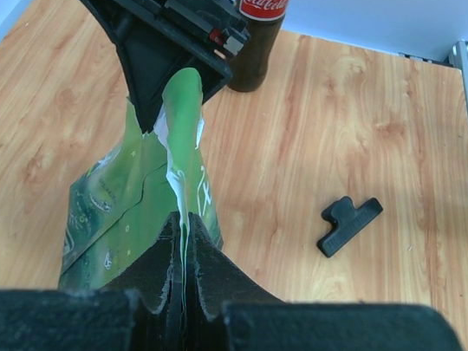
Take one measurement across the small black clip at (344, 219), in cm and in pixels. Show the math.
Physical size ≈ 4.5 cm
Endpoints: (330, 204), (356, 233)
Apparent size = √((356 − 330)² + (233 − 204)²) = 39 px
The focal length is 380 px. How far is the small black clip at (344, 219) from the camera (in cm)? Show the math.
Distance from the camera = focal length × physical size / apparent size = 380 × 4.5 / 39 = 43.8 cm
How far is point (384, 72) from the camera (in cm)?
58.1
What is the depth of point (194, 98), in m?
0.161
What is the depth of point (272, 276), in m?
0.413
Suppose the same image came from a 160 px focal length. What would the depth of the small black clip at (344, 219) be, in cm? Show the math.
Distance from the camera = focal length × physical size / apparent size = 160 × 4.5 / 39 = 18.5 cm
